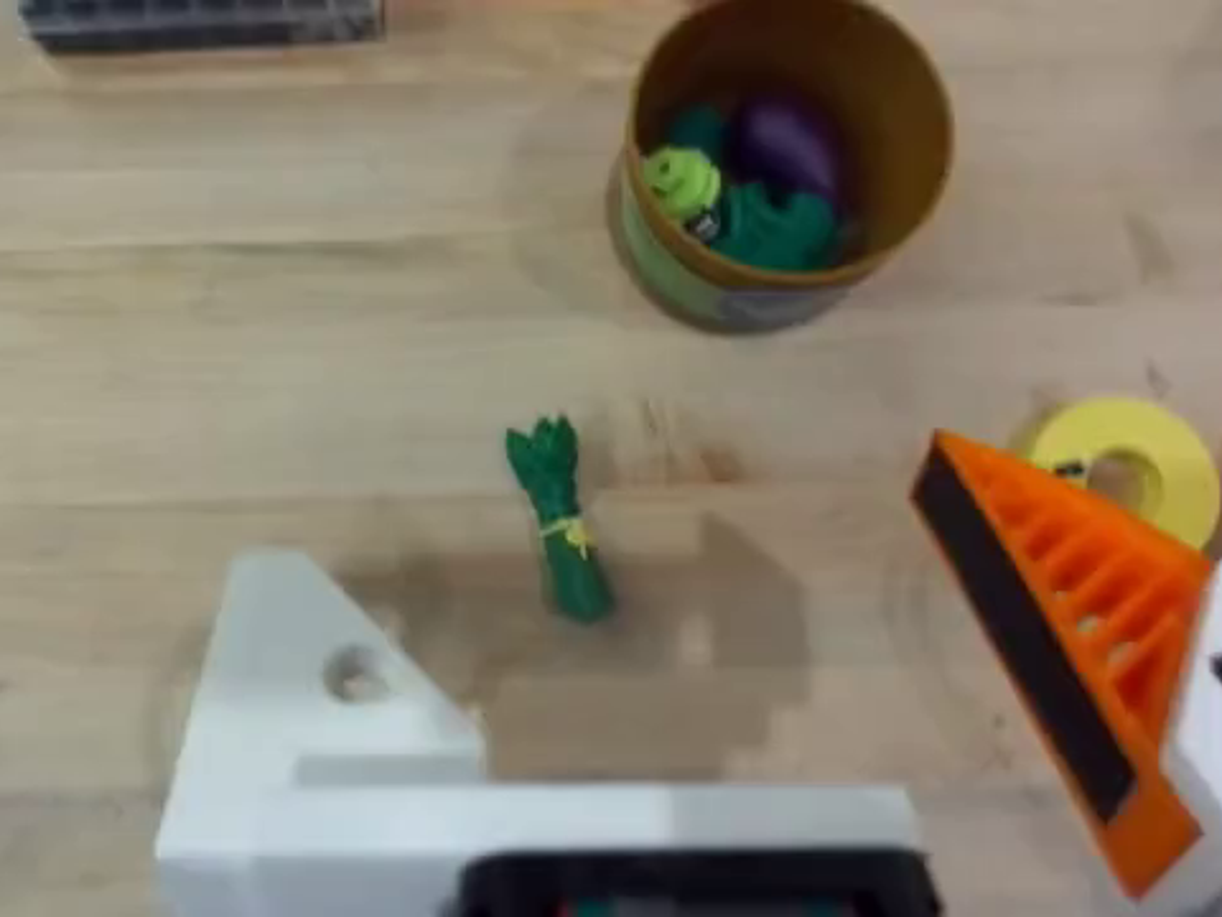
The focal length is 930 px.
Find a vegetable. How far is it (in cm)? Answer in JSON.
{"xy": [558, 518], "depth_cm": 45.7}
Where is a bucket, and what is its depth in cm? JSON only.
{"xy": [777, 154], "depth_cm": 45.8}
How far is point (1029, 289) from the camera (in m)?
0.485
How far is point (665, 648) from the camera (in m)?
0.444
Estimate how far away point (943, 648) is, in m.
0.442
